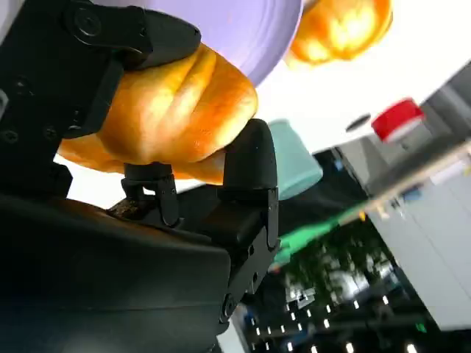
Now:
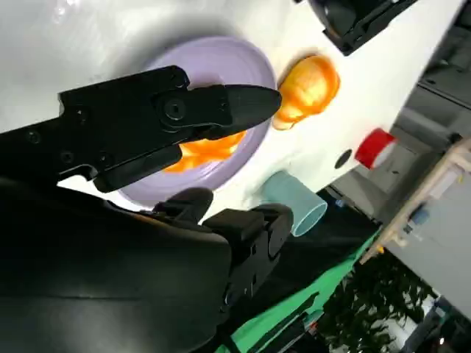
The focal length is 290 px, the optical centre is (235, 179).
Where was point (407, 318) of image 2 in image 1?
[362, 275]
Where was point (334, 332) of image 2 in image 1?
[295, 273]
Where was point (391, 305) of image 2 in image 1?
[352, 263]
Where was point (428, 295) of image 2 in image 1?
[389, 262]
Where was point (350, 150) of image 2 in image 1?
[369, 116]
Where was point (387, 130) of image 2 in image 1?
[417, 104]
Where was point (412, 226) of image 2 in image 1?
[400, 203]
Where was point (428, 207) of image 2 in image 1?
[423, 189]
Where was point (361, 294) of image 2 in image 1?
[330, 249]
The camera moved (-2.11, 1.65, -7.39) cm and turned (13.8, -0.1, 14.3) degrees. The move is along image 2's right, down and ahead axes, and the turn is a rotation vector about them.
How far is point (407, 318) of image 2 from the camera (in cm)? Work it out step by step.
Same point in image 1: (362, 275)
Lens distortion: small
Without the rotation = (362, 275) rotated by (-13.8, 0.1, -14.3) degrees = (407, 320)
Parallax in y = 320 - 318 = 2 px, too small to triangulate
Depth by eye ~ 361.9 cm
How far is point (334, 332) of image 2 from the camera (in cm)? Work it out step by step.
Same point in image 1: (295, 273)
Lens distortion: small
Without the rotation = (295, 273) rotated by (-13.8, 0.1, -14.3) degrees = (335, 337)
Parallax in y = 337 - 332 = 5 px, too small to triangulate
Depth by eye ~ 363.6 cm
